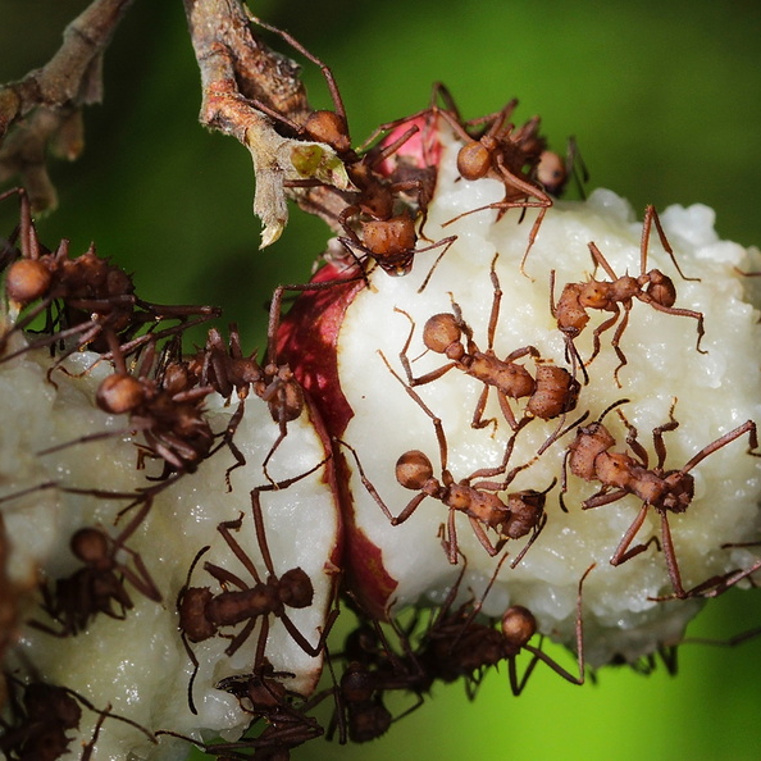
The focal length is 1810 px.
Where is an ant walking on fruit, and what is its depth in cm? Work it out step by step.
Location: (247, 596)
Opposite edges: (188, 703), (322, 460)
Size in pixels = √((322 − 188)² + (703 − 460)²) = 277 px
Real size ≈ 1.2 cm
Distance = focal length × real size ÷ size in pixels = 1810 × 1.2 ÷ 277 = 7.8 cm
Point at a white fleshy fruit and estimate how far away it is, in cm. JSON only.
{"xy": [645, 408], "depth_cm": 8.2}
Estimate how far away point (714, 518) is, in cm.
8.3
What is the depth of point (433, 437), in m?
0.082
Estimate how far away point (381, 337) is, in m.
0.081
